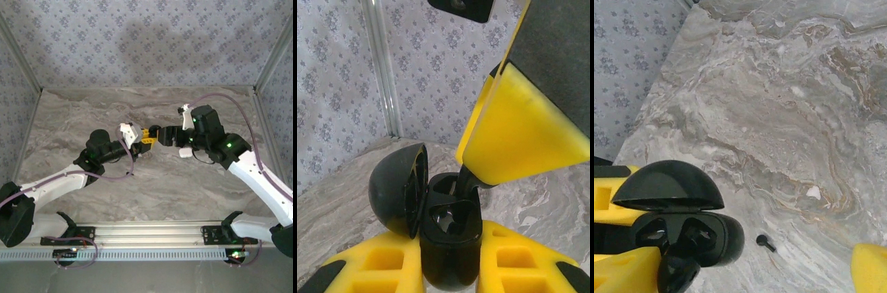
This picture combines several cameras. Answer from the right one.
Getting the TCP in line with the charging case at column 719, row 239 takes 0.014 metres to the left and 0.003 metres up.
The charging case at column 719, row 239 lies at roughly 0.097 metres from the camera.
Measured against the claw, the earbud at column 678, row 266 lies left.
